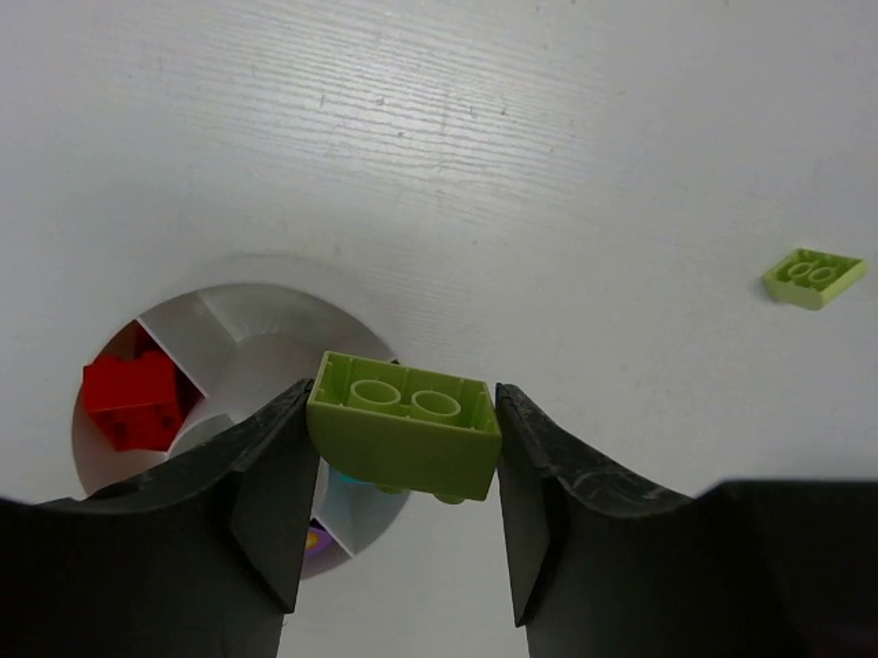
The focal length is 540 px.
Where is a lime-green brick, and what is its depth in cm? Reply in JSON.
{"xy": [388, 424], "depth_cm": 12.5}
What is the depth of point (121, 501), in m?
0.07
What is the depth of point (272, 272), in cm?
23.7
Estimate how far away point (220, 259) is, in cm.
29.7
